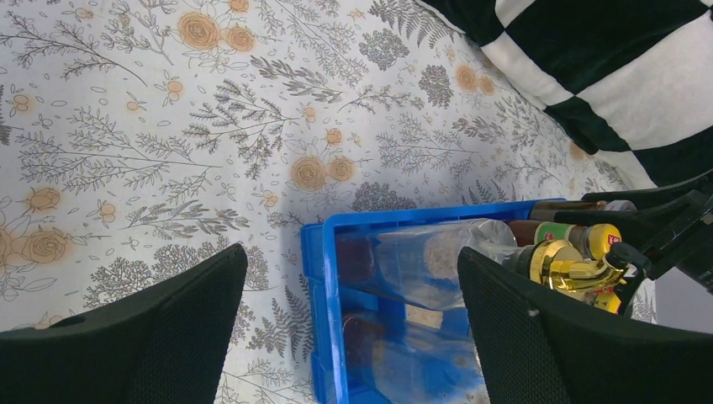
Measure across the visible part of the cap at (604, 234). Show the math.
True size ≈ 3.1 cm
Endpoints: (588, 249), (615, 226)
Apparent size = √((615 - 588)² + (249 - 226)²) = 35 px
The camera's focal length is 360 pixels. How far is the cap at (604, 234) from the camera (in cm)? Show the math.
Distance from the camera = focal length × true size / apparent size = 360 × 3.1 / 35 = 31.9 cm
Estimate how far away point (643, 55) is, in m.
0.452
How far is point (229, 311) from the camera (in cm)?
12.8
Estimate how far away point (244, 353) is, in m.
0.355
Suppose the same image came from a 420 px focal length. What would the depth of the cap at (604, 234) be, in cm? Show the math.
Distance from the camera = focal length × true size / apparent size = 420 × 3.1 / 35 = 37.2 cm
